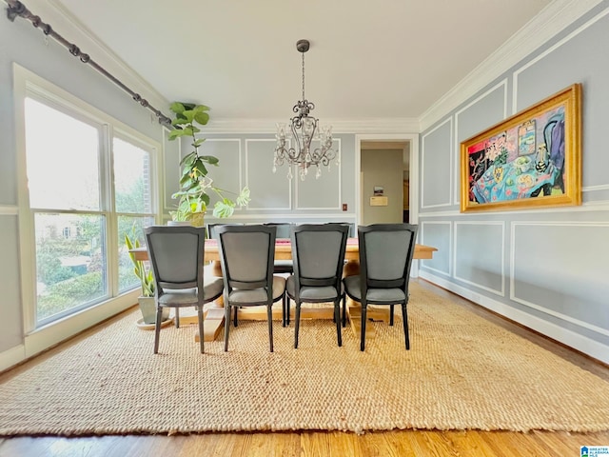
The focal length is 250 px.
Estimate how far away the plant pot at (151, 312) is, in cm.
222.3
